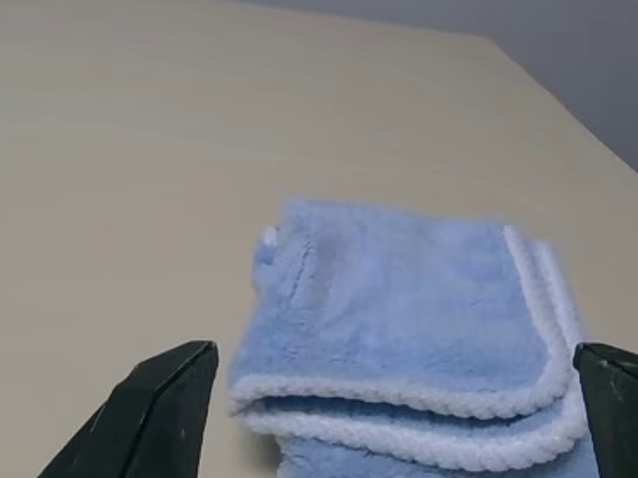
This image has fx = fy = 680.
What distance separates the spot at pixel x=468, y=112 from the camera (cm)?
~56.2 centimeters
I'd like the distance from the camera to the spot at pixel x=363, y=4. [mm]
~1002 millimeters
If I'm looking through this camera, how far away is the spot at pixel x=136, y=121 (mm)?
~457 millimeters
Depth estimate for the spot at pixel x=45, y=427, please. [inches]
~8.2 inches
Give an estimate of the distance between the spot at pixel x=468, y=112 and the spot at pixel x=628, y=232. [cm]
~20.5 centimeters
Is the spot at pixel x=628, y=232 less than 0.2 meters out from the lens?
no
